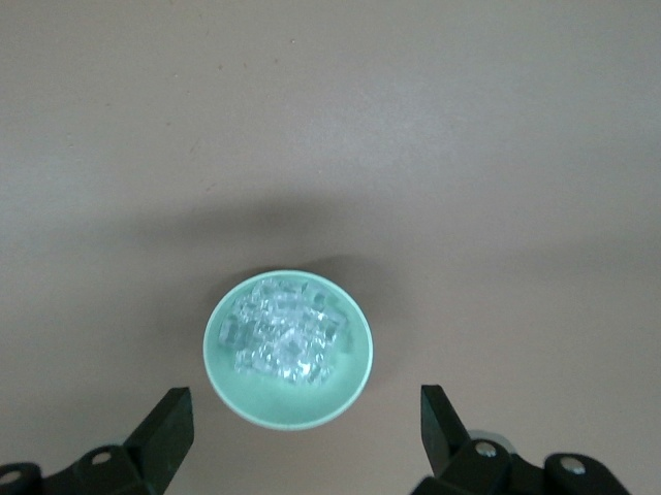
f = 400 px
Depth to point (411, 139), please.
Around 342mm.
Kindly provide the distance between the bowl located at (222, 361) and point (44, 217).
Around 201mm.
Where along the depth axis is the ice located at (284, 335), counting from the camera?
Around 342mm.
From the camera, how far is the bowl located at (222, 361)?
Around 339mm.
what depth is point (44, 217) at
Around 346mm.
Between the ice located at (284, 335) and point (411, 139), how far is it?
Around 200mm.
